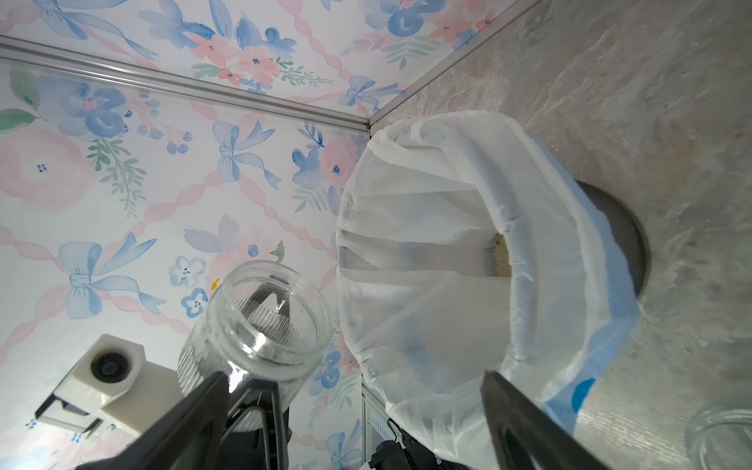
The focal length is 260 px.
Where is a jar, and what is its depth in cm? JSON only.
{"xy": [270, 302], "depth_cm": 17.1}
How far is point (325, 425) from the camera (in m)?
0.780
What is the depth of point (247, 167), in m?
0.696
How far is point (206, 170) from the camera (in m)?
0.648
